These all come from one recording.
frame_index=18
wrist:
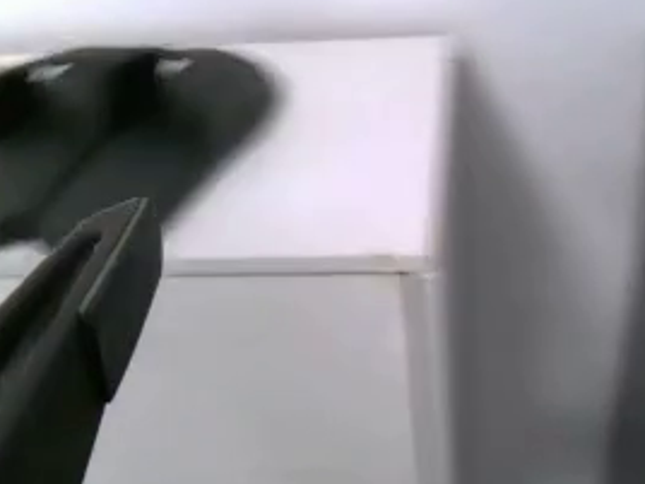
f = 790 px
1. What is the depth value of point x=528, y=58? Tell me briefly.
Somewhere near 0.573 meters.
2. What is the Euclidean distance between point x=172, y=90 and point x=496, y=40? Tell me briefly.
Estimated: 0.233 meters.
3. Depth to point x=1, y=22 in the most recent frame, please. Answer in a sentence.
Point x=1, y=22 in the most recent frame sits about 0.602 meters away.
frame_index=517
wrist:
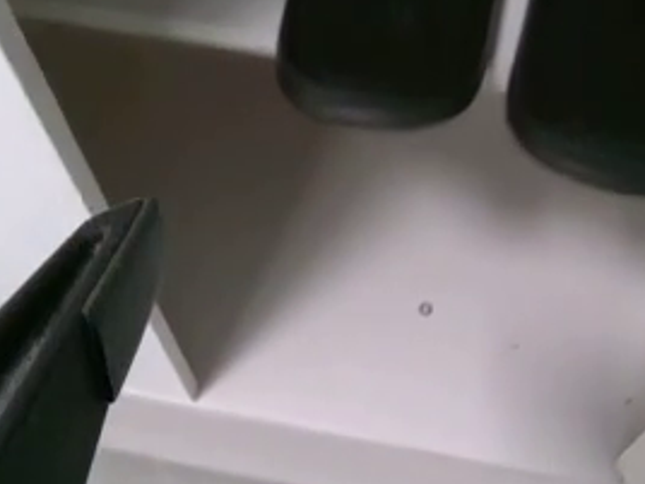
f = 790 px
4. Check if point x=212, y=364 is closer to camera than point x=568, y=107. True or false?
false
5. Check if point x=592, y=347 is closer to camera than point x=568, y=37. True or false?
false
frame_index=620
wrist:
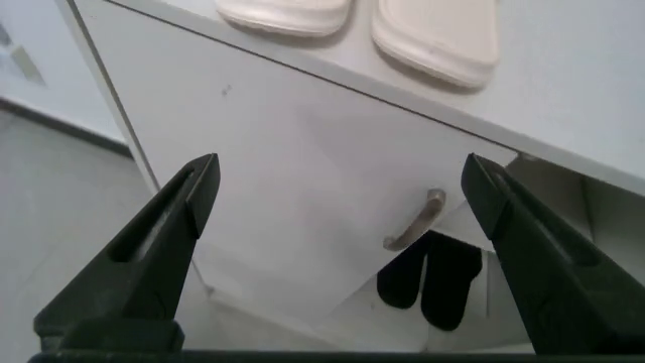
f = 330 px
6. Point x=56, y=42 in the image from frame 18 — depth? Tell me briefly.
Looks like 0.606 meters.
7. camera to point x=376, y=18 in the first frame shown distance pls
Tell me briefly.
0.570 meters from the camera.
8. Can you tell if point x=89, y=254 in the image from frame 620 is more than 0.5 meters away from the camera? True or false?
true
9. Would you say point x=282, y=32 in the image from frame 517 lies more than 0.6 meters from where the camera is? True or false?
false
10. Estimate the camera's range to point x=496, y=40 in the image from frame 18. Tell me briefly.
Maybe 0.568 meters.
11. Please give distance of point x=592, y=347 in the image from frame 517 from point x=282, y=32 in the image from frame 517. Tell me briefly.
Straight line: 0.287 meters.
